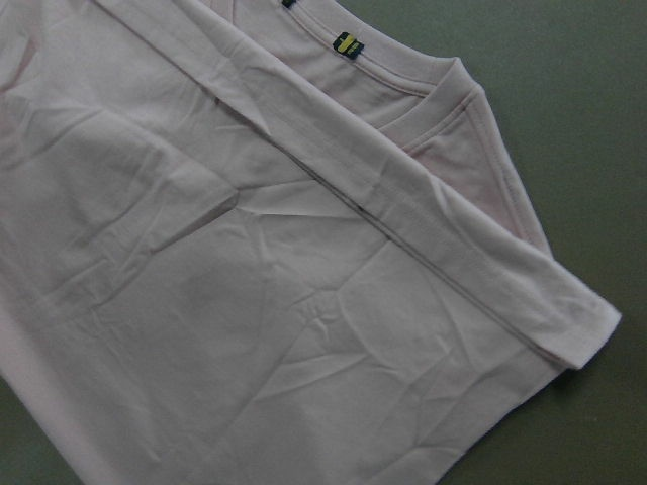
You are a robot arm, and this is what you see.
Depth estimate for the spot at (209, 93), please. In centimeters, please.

Approximately 30.0 cm.

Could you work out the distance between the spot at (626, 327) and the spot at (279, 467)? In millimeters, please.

About 206 mm, straight-line.

